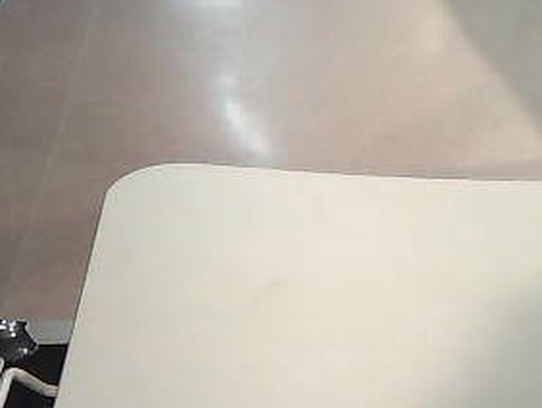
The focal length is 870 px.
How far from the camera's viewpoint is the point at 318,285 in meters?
0.486

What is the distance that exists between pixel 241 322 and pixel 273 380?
0.150 feet

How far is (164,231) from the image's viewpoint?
1.740 feet

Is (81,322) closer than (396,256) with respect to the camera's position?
Yes

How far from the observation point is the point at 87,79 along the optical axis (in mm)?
2490

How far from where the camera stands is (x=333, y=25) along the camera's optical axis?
2.894 m

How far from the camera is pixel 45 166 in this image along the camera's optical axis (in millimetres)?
2069

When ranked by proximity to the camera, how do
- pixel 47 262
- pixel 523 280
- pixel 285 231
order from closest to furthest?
pixel 523 280
pixel 285 231
pixel 47 262

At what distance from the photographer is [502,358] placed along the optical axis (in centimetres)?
43.5

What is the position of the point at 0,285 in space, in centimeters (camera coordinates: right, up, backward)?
(-50.5, -15.3, -167.3)

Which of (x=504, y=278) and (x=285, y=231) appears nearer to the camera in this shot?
(x=504, y=278)

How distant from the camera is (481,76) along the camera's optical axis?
2.534m

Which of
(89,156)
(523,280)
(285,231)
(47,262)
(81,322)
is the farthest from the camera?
(89,156)

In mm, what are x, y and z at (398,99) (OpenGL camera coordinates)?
(355, 291, -2398)

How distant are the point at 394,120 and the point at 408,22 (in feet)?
2.478

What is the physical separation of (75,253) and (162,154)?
1.430 feet

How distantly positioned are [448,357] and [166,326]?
0.478 ft

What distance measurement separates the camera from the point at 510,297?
1.572 feet

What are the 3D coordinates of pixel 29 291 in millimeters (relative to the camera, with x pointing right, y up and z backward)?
(-447, -162, -1653)

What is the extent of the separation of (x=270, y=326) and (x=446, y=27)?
8.476 ft

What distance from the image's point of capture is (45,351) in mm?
749

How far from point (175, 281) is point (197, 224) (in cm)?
6.0

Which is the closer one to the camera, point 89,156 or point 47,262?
point 47,262
